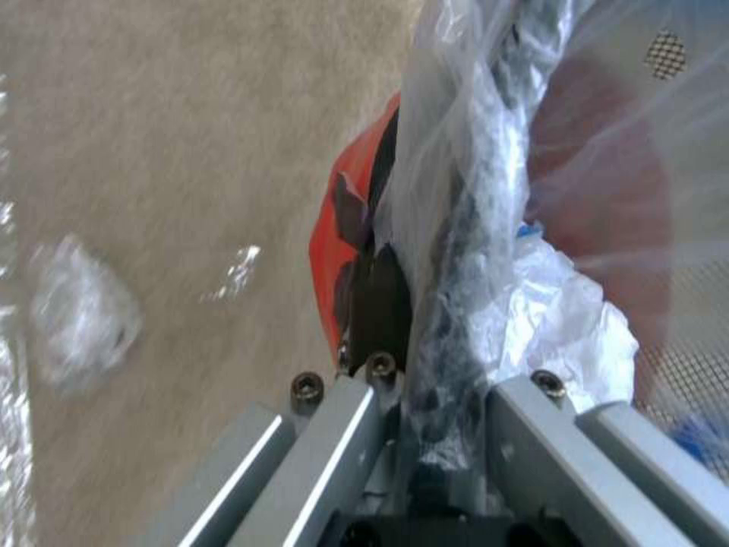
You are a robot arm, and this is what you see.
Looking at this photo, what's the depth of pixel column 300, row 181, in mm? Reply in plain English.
Pixel column 300, row 181 has a depth from the camera of 530 millimetres.
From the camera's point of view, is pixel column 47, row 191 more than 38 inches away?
no
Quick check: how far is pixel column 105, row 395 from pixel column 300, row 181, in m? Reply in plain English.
Pixel column 105, row 395 and pixel column 300, row 181 are 0.304 metres apart.
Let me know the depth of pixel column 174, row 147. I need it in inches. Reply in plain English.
Pixel column 174, row 147 lies at roughly 18.2 inches from the camera.
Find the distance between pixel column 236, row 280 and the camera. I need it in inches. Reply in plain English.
Pixel column 236, row 280 lies at roughly 18.3 inches from the camera.
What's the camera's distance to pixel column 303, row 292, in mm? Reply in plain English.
The range from the camera to pixel column 303, row 292 is 502 millimetres.
